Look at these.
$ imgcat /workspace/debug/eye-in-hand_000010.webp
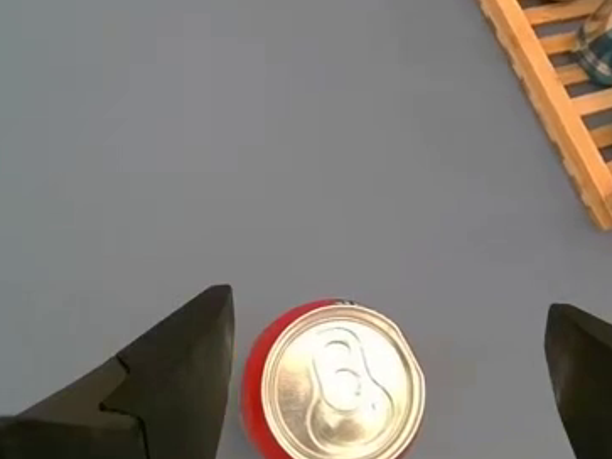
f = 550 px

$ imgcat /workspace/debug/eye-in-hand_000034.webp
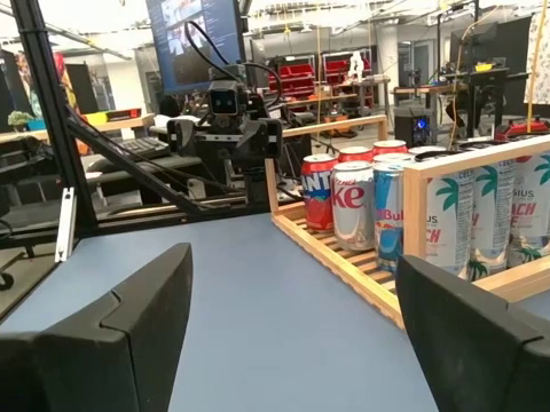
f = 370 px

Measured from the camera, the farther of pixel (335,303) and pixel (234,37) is pixel (234,37).
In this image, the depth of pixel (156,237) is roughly 69.8 cm.
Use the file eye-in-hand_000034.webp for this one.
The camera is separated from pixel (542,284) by 40.3 cm.
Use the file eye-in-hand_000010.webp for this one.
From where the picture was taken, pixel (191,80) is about 34.3 cm away.
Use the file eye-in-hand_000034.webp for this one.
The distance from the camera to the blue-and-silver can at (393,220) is 44.2 cm.
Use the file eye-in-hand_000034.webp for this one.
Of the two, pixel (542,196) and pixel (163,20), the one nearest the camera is pixel (542,196).
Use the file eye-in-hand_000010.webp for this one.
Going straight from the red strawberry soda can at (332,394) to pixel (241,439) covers 12.2 cm.
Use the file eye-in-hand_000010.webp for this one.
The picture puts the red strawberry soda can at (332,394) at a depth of 17.4 cm.
